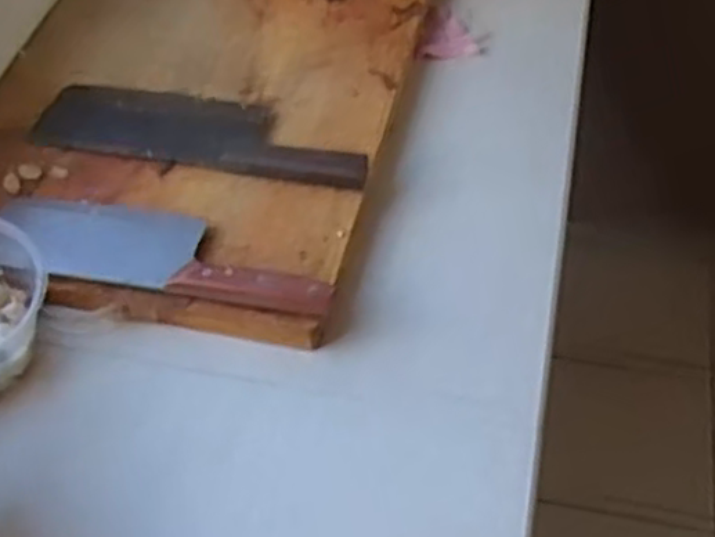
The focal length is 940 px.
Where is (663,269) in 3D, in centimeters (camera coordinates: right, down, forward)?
(55.4, 0.6, 174.2)

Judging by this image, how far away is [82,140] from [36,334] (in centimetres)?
23.0

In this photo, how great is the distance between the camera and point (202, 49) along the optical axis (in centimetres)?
96.7

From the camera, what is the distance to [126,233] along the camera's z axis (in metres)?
0.778

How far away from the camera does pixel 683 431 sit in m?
1.536

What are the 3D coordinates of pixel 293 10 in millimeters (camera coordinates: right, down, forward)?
(-67, -264, 1005)

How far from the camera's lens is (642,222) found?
5.678ft

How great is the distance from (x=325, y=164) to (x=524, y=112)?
21.6 cm

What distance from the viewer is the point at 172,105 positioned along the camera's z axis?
903mm

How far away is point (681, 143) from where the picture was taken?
1687mm

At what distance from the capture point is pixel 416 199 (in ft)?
2.745

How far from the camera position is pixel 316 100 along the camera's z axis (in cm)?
89.9

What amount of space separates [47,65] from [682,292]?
1224 millimetres

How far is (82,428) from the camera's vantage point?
67.3 cm

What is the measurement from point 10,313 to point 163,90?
1.015ft

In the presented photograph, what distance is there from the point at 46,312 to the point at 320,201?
0.799 feet

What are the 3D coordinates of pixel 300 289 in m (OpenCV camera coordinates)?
(-0.044, 0.018, 0.715)
